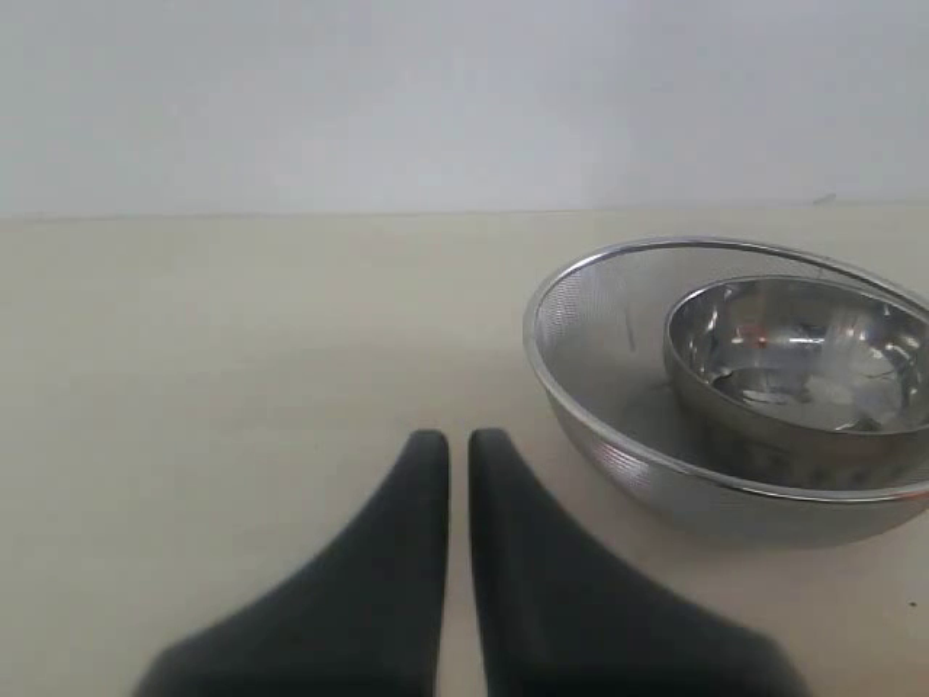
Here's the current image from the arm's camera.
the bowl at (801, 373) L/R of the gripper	Right
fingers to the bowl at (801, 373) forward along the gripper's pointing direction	244 mm
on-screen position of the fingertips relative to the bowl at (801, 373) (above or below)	Below
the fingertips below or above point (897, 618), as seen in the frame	Above
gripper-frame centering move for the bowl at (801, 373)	178 mm to the right, 90 mm down
